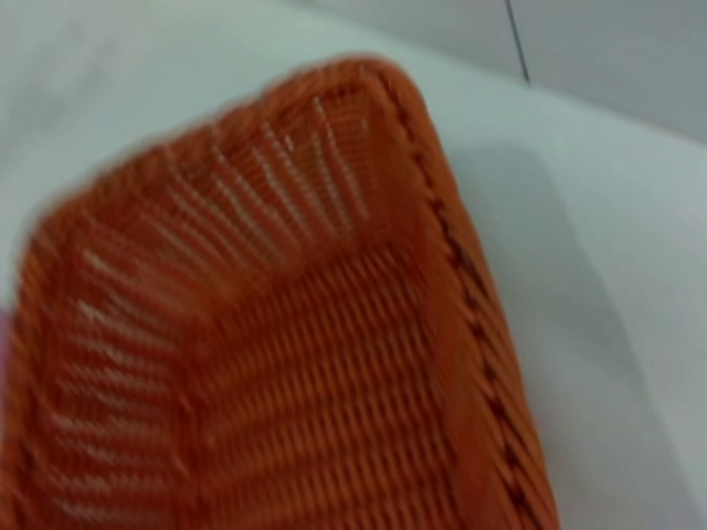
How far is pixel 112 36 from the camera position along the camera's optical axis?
1.748ft

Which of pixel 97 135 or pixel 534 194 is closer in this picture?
pixel 534 194

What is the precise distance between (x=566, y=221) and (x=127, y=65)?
0.355 metres

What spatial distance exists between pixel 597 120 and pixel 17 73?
1.533 feet

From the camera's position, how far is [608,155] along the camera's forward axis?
1.073ft

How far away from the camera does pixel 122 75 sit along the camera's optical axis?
503 mm

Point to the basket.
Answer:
(310, 364)

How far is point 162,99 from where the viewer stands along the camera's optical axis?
47.2cm

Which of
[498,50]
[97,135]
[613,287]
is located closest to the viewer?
[613,287]

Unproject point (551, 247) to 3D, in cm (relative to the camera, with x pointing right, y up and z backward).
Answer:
(9.0, 0.9, -31.6)

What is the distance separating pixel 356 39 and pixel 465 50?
7.7 cm

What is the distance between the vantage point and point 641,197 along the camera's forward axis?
0.311 meters

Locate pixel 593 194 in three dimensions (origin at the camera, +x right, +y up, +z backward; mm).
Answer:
(111, 34, -321)

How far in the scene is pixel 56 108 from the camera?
0.514 m

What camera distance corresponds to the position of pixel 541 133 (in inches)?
13.65

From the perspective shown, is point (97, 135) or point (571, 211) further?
point (97, 135)

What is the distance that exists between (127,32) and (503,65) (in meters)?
0.311

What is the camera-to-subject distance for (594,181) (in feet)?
1.061
